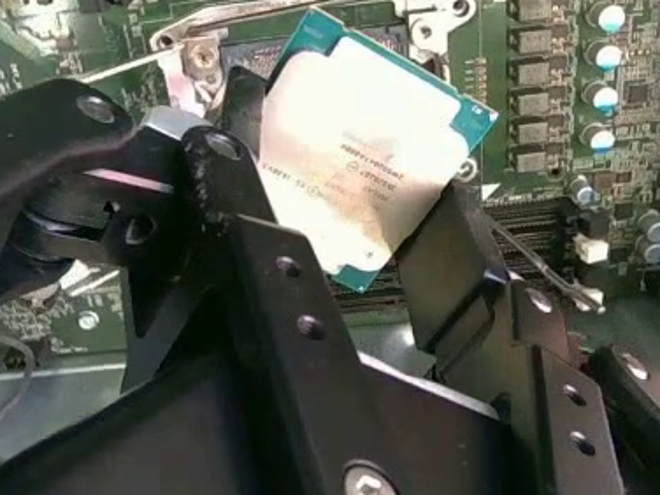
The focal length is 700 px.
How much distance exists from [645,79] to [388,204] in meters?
0.13

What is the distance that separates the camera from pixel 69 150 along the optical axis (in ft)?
0.30

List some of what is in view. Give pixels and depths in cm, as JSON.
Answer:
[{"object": "cpu", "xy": [362, 155], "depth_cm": 14.3}]

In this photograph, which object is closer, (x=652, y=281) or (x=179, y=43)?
(x=179, y=43)

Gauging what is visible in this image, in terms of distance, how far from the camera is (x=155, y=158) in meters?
0.11

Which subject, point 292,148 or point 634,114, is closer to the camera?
point 292,148

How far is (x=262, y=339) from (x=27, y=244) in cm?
4.4

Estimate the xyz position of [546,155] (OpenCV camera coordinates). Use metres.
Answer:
(0.075, -0.032, 0.243)

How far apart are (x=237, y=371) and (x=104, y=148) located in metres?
0.04

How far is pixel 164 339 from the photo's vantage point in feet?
0.32

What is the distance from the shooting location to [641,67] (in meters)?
0.23

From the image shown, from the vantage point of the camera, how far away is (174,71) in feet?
0.69

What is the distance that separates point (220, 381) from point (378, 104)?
3.06 inches

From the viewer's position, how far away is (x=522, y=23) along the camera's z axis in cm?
21.9

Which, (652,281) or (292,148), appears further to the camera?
(652,281)

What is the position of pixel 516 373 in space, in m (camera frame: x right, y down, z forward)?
(0.027, 0.018, 0.103)

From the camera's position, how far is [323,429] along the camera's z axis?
67 mm

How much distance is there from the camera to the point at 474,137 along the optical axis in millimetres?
143
